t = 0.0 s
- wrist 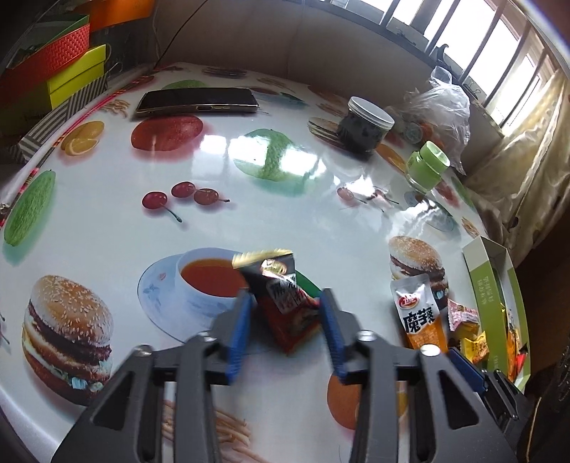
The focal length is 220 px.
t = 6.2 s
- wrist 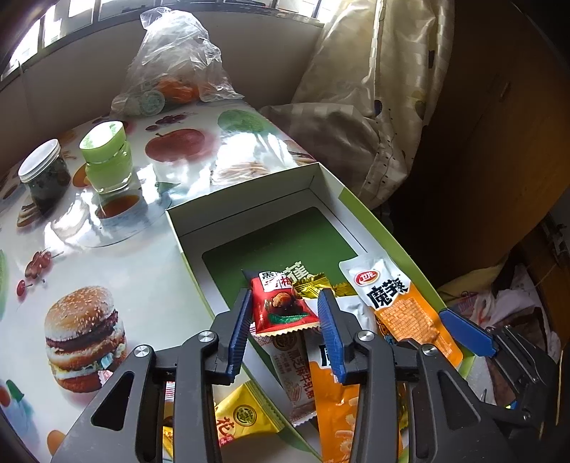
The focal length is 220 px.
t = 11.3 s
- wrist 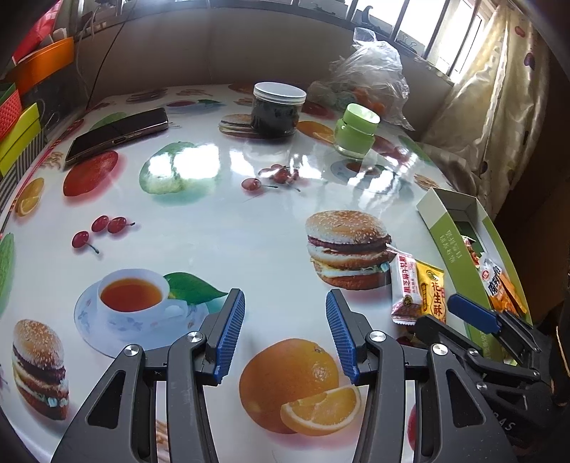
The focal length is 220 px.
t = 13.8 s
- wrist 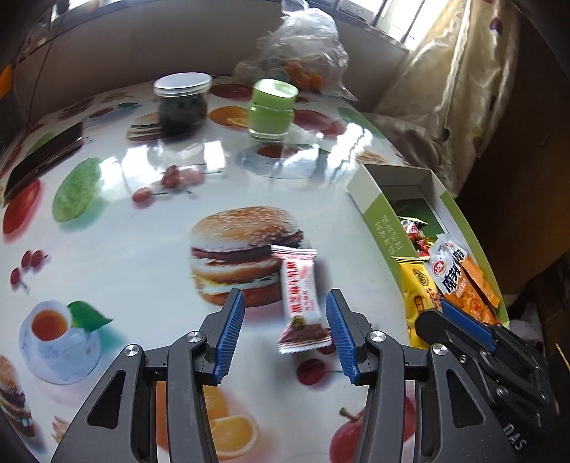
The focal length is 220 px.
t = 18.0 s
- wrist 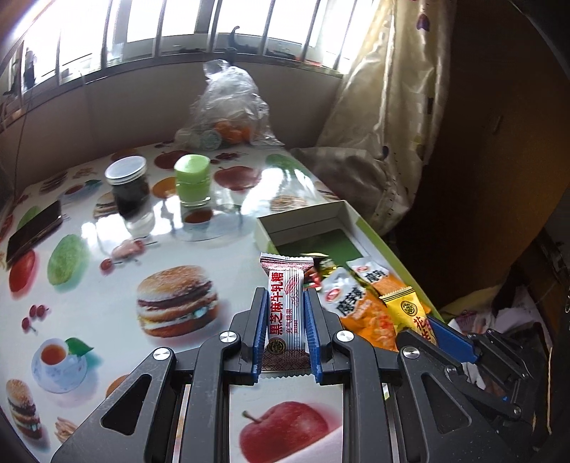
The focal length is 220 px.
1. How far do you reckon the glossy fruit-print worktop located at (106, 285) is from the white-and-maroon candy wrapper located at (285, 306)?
Around 22.5 cm
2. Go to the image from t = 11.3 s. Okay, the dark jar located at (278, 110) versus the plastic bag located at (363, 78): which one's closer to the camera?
The dark jar
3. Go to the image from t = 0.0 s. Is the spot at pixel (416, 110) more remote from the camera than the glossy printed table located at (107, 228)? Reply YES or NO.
YES
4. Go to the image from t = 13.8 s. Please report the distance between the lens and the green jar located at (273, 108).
Around 20.7 cm
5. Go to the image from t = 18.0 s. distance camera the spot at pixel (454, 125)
Around 49.5 cm
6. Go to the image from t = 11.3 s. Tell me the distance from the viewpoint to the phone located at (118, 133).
Around 20.5 cm
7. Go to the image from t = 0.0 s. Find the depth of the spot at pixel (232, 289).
Around 12.9 cm
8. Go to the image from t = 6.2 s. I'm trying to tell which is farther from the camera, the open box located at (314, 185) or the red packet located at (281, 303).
The open box
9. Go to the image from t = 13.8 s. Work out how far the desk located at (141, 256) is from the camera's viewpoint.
Around 13.6 cm
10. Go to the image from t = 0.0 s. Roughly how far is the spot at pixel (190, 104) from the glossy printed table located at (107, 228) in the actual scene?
Around 18.3 cm
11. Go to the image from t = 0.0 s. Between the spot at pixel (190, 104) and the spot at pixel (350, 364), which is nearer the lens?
The spot at pixel (350, 364)
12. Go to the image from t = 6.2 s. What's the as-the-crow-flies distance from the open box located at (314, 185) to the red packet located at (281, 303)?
Around 13.6 cm
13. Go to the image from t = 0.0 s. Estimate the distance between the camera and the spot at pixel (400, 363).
Around 6.4 cm
